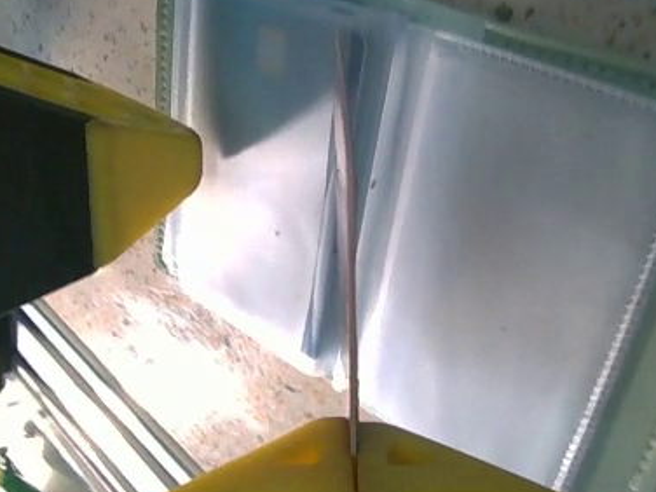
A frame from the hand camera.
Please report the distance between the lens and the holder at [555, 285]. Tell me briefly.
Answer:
Looks like 129 millimetres.
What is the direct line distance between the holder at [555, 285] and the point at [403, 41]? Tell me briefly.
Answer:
57 millimetres or so.
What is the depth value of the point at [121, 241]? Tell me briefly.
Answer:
Looks like 157 millimetres.
